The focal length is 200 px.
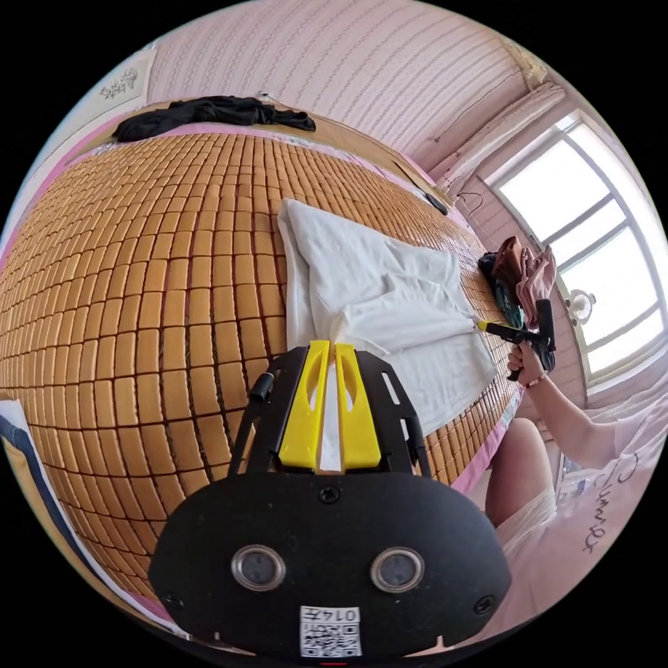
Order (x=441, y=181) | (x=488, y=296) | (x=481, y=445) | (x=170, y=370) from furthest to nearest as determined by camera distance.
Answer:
(x=441, y=181) → (x=488, y=296) → (x=481, y=445) → (x=170, y=370)

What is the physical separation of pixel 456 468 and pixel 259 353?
313mm

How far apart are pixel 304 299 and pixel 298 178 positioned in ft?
0.981

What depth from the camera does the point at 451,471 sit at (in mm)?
216

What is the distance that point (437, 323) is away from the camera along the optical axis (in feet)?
0.912

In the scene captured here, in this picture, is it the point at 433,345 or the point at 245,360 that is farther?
the point at 433,345

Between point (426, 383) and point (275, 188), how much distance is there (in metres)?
0.376

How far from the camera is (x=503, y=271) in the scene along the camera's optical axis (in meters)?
0.555

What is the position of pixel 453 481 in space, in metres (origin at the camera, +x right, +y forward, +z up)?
(0.172, 0.213, -0.205)

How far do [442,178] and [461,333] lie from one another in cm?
189.9

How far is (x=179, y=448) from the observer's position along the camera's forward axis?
0.103 metres

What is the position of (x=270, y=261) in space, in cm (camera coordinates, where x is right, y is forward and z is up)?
(-7.3, 19.9, 8.8)

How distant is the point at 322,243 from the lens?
235 millimetres

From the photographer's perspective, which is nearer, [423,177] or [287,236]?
[287,236]

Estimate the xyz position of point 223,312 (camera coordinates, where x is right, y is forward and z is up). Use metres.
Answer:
(-0.101, 0.159, 0.026)

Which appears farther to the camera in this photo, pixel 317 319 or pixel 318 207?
pixel 318 207

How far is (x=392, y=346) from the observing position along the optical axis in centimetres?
23.4

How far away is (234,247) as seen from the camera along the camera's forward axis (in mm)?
184

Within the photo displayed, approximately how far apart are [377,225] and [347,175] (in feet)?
0.695

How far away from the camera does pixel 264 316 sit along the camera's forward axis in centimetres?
17.5

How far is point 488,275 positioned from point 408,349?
28.78 inches

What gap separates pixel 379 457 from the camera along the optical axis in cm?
6.1

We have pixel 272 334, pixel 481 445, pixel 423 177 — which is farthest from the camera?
pixel 423 177
